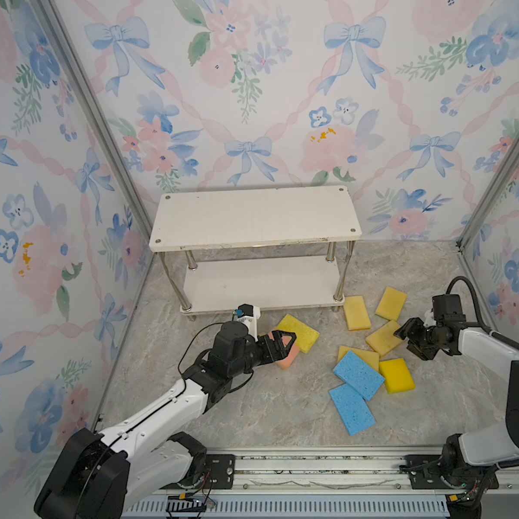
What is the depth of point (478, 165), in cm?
102.2
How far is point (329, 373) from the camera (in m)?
0.91
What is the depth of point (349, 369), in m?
0.88
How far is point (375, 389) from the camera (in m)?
0.85
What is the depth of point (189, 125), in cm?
92.2
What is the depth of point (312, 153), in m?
0.99
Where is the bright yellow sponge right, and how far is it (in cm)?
(398, 377), 87.9 cm
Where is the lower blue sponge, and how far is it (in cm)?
(354, 411), 83.3 cm
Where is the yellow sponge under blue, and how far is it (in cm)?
(370, 358), 92.6 cm
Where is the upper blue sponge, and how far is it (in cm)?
(357, 375), 87.2 cm
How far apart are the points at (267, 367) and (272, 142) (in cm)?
66.4
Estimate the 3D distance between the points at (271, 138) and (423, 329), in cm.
68.7
